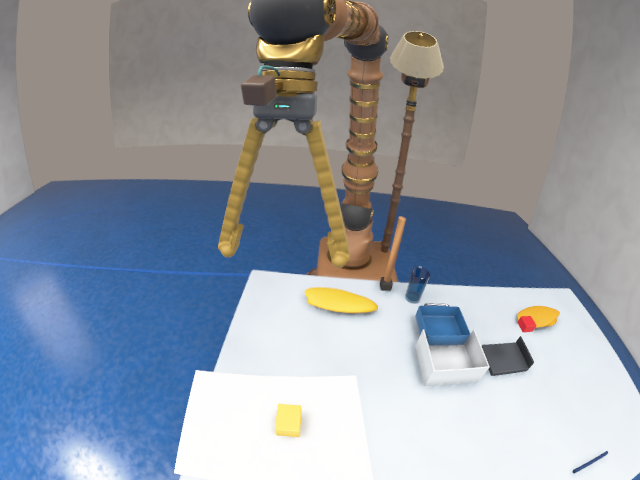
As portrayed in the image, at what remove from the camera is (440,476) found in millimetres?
450

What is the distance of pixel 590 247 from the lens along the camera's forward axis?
2.203 metres

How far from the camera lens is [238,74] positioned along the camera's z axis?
17.412 feet

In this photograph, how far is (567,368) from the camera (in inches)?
26.34

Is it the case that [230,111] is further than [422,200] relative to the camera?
Yes

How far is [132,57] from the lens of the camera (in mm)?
4932

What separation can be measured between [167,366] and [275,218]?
2019mm

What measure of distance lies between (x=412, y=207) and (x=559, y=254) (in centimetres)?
216.6

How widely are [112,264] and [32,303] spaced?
922 millimetres

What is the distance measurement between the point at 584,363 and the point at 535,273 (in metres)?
2.305

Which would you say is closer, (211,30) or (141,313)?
(141,313)

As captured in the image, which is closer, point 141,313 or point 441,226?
point 141,313

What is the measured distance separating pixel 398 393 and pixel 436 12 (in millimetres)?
6785

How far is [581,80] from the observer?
2059mm

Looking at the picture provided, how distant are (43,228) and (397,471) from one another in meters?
4.489

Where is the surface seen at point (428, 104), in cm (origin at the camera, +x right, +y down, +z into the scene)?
(238.5, -297.9, 543.7)

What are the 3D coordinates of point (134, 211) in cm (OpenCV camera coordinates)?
(-236.4, -36.3, 307.1)

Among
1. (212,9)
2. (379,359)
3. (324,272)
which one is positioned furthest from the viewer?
(212,9)

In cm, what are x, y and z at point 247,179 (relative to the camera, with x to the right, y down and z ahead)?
(-9.1, -7.6, 34.4)

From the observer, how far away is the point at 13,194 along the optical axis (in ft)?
9.872

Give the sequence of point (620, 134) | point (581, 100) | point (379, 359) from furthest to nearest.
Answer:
point (581, 100)
point (620, 134)
point (379, 359)

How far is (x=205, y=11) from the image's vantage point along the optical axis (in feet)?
14.715

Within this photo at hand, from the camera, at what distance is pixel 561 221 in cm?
274.4
